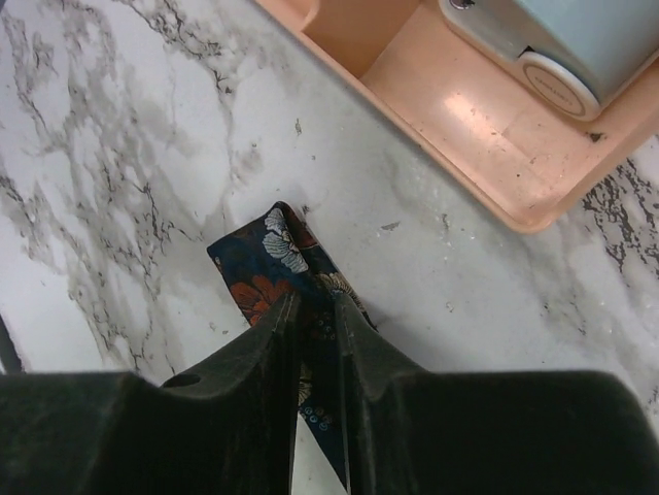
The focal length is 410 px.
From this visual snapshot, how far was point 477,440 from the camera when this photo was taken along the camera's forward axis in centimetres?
3.0

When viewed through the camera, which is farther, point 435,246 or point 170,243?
point 170,243

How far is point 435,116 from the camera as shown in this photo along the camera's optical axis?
13.6cm

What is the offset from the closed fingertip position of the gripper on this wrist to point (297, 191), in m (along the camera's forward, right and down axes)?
(0.013, -0.009, -0.043)

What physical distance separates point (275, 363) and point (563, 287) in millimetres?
91

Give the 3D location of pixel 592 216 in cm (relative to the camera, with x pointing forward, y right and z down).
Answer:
(11.8, 7.7, -1.0)

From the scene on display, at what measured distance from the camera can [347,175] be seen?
15.3cm

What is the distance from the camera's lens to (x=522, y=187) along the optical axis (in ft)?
0.408

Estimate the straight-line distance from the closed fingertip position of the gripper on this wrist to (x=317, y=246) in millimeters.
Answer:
22

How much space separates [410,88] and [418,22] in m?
0.022

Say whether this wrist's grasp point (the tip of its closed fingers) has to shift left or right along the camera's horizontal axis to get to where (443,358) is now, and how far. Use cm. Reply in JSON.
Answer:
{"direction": "right", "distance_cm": 4.4}

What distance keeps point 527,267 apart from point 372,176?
0.061 m

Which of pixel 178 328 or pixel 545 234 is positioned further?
pixel 178 328

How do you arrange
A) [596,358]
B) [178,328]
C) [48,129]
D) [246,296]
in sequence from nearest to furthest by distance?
[596,358] < [246,296] < [178,328] < [48,129]

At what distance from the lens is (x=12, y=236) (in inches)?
10.13

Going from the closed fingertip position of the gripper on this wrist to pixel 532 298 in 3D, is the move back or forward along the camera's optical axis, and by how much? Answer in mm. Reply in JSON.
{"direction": "back", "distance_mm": 23}

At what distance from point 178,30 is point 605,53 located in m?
0.177

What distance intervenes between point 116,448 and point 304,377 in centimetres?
11.5

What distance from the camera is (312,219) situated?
0.524 feet

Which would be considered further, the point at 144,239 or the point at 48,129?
the point at 48,129

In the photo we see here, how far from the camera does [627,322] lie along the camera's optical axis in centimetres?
11.5

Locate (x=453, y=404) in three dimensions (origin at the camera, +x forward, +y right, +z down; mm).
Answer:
(32, 10, 12)

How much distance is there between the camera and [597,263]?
0.118 meters

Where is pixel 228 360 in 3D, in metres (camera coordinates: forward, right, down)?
(0.084, -0.022, 0.023)

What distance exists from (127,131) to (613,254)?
0.217 metres

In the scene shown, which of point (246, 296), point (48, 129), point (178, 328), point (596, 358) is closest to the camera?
point (596, 358)

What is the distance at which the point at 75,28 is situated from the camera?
0.730 ft
